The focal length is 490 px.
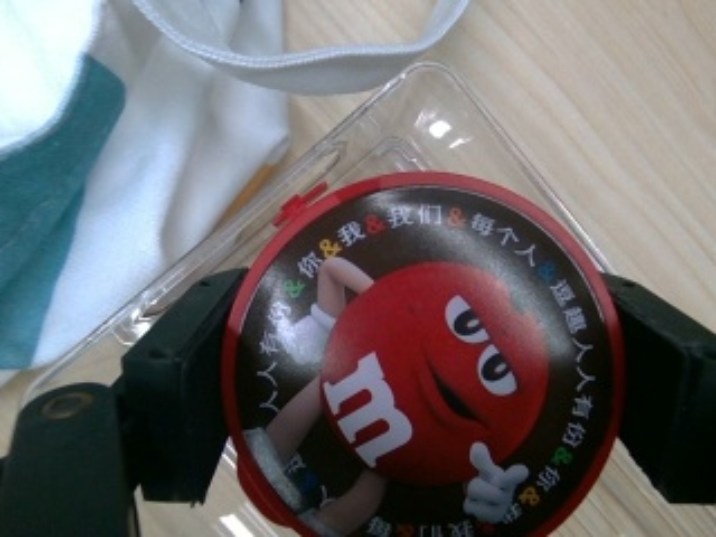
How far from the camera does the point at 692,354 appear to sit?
0.066 metres

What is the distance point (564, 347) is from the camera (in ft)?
0.246

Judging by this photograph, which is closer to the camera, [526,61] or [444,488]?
[444,488]

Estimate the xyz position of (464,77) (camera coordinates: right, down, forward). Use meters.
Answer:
(0.049, -0.088, 0.222)

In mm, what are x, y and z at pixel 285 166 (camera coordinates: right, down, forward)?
(-32, -45, 214)

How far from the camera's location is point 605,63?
0.741 feet

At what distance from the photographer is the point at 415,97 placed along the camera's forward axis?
22.0 centimetres

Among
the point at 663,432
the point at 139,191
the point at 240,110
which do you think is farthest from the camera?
the point at 240,110

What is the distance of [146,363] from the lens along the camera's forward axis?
6.5 cm

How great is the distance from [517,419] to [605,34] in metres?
0.222

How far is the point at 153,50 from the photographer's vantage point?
0.147m

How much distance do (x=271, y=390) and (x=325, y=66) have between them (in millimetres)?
106

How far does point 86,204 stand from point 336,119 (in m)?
0.111

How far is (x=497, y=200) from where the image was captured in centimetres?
7.6

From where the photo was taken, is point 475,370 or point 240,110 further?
point 240,110

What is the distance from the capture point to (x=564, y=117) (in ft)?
0.735

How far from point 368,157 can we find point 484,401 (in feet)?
0.524

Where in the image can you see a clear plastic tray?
(432,110)

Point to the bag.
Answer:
(5,168)
